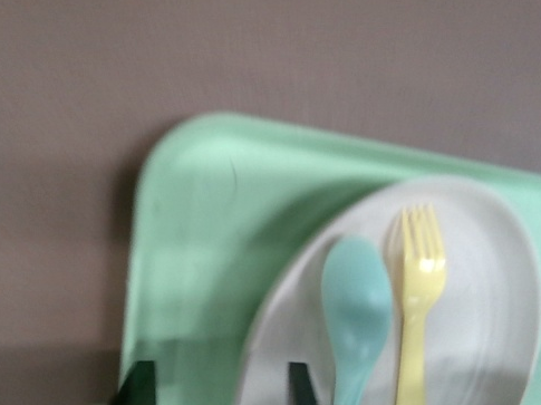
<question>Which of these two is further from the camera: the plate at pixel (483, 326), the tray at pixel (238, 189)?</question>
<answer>plate</answer>
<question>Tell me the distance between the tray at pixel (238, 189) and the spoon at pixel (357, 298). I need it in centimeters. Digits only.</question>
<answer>6.4</answer>
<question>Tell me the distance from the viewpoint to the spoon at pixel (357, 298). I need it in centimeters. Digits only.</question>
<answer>17.2</answer>
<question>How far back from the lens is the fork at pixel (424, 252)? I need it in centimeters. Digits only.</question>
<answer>19.4</answer>
